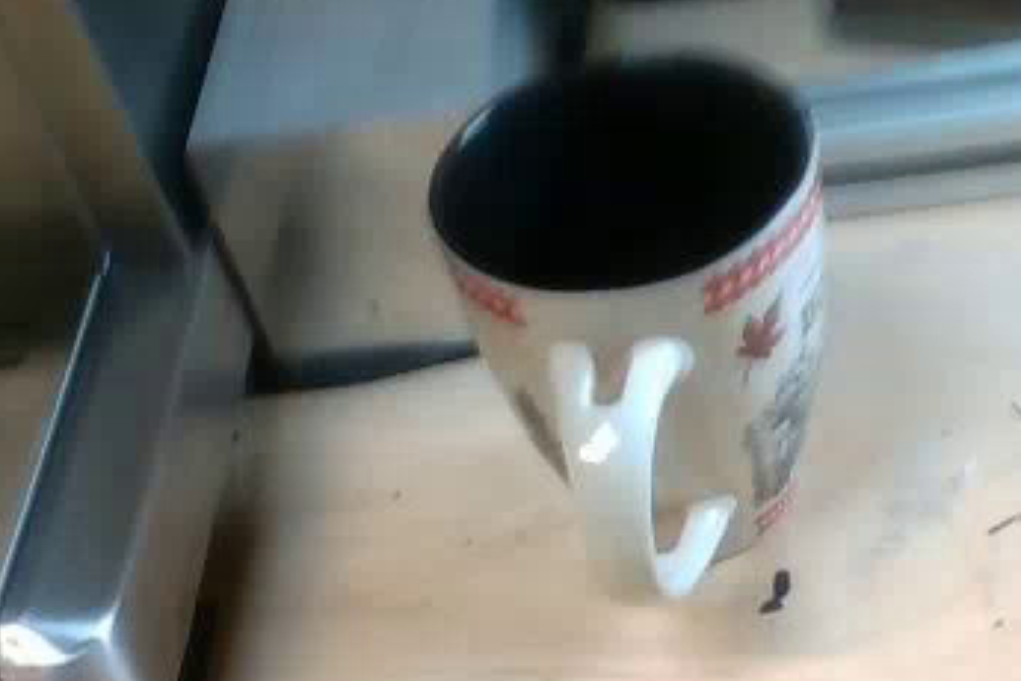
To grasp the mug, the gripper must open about 0.075 m.
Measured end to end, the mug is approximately 0.118 m.
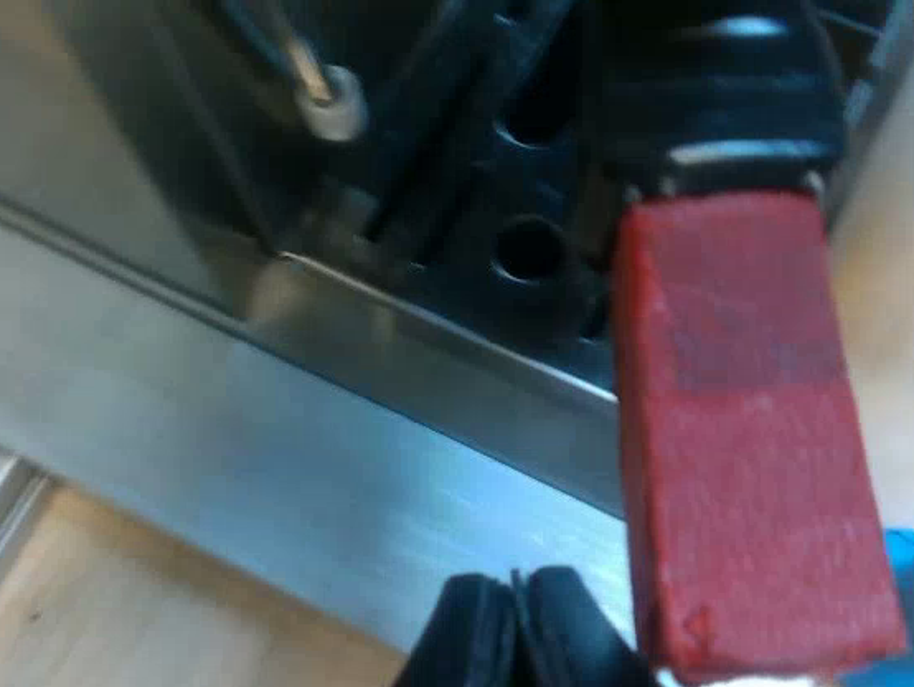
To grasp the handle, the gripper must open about 0.021 m.
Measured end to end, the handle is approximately 0.044 m.
